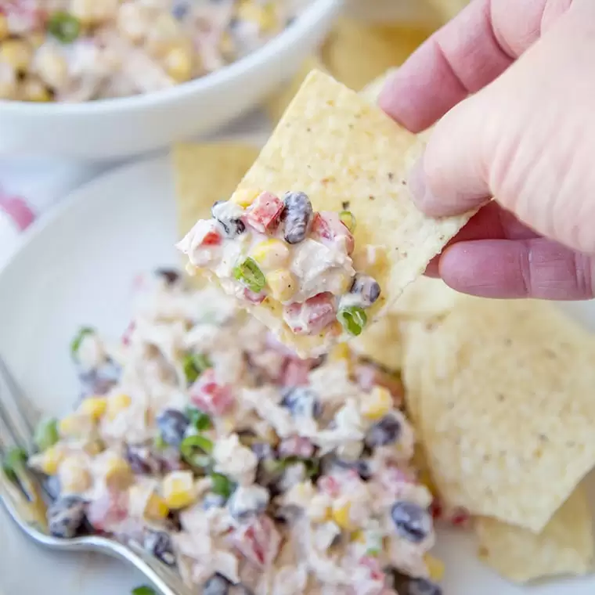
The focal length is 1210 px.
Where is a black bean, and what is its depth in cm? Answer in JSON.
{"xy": [297, 216], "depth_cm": 26.2}
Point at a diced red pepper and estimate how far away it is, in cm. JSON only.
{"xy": [257, 540], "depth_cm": 30.2}
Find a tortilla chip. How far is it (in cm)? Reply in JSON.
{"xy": [353, 182], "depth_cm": 28.7}
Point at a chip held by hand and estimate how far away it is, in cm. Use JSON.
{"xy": [322, 221], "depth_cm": 27.0}
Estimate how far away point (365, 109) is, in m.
0.296
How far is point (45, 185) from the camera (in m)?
0.385
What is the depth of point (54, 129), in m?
0.350
